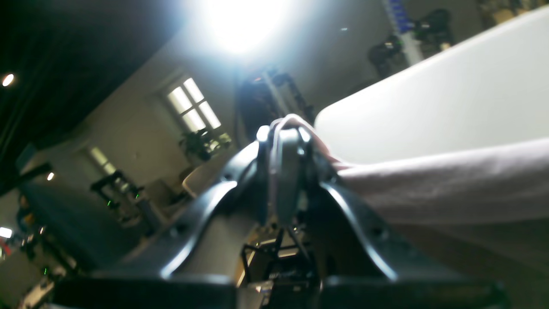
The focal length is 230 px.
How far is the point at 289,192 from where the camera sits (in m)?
0.095

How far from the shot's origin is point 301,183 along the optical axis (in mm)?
95

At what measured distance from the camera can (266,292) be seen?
3.604ft
